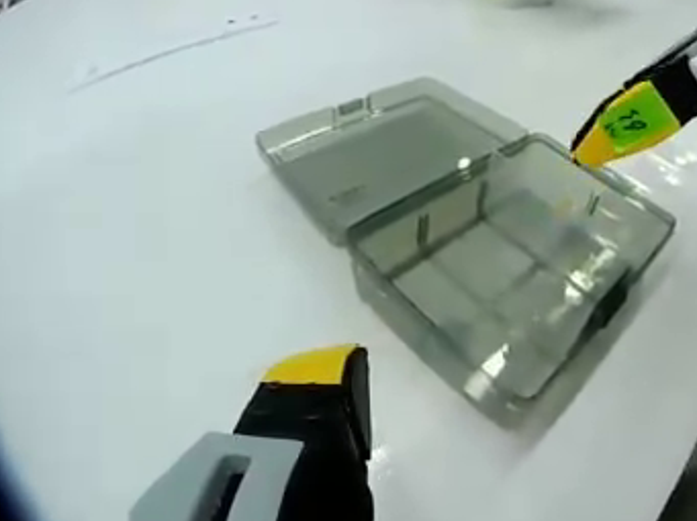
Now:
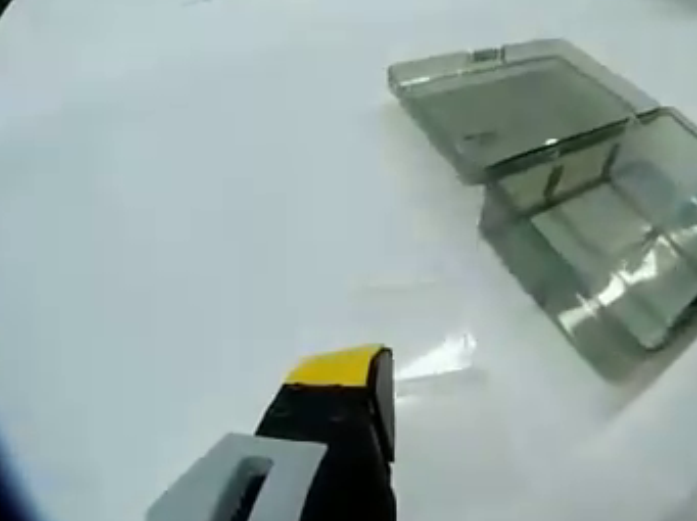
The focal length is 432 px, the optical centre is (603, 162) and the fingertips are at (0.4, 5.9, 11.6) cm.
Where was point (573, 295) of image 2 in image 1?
[452, 349]
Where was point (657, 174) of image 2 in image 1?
[534, 204]
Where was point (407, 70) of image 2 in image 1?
[275, 135]
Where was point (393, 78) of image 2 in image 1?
[262, 146]
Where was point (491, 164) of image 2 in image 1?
[353, 224]
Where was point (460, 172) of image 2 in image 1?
[330, 235]
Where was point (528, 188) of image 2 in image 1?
[398, 242]
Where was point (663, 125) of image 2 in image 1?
[534, 153]
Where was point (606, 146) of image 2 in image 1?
[474, 184]
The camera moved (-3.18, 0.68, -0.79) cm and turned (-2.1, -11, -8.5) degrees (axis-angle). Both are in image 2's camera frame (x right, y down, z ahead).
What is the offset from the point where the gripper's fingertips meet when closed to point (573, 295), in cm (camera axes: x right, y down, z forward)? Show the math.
Same point in image 1: (452, 349)
Lens distortion: too large to triangulate
Depth by eye ≈ 17.5 cm
Right of the camera ≈ -1.2 cm
Down from the camera ≈ 5.6 cm
Offset = (right, down, depth) - fingertips = (-1.2, 5.6, 17.5) - (0.4, 5.9, 11.6) = (-1.6, -0.3, 5.9) cm
Between the fingers? no
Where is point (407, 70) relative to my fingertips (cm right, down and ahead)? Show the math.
Same point in image 1: (275, 135)
Lens distortion: too large to triangulate
Depth by eye ≈ 26.3 cm
Right of the camera ≈ -13.0 cm
Down from the camera ≈ -6.2 cm
Offset = (right, down, depth) - fingertips = (-13.0, -6.2, 26.3) - (0.4, 5.9, 11.6) = (-13.4, -12.1, 14.7) cm
Between the fingers? no
